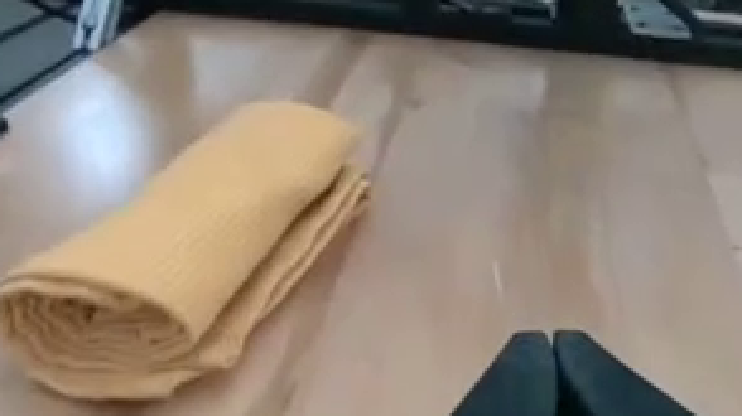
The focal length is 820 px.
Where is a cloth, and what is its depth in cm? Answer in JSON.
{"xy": [127, 313], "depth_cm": 28.1}
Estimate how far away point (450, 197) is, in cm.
43.1
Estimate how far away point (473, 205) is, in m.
0.425
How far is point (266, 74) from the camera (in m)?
0.564
